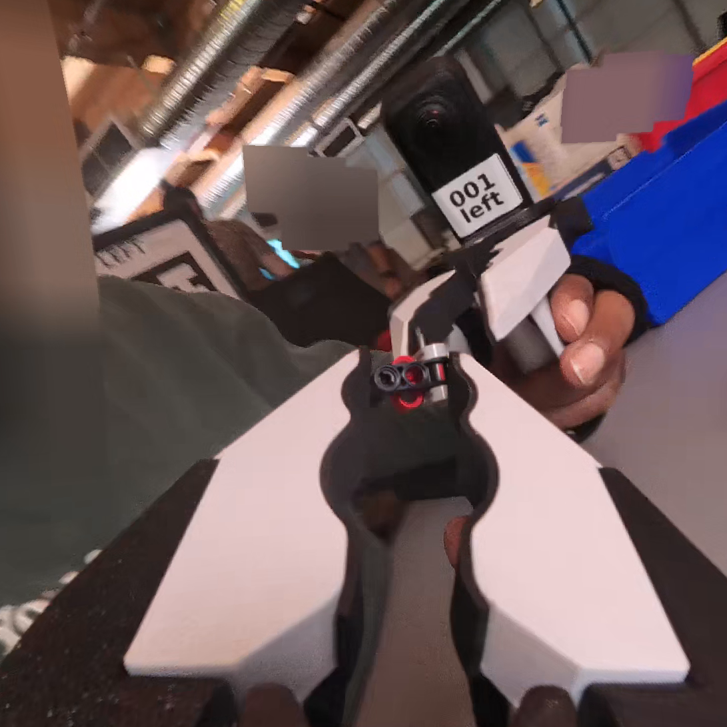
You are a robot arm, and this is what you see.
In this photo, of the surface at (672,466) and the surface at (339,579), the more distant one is the surface at (672,466).
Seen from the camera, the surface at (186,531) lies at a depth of 8.2 centimetres.
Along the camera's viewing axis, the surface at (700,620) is 6.2 centimetres out.
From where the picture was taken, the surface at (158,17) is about 438.6 centimetres away.
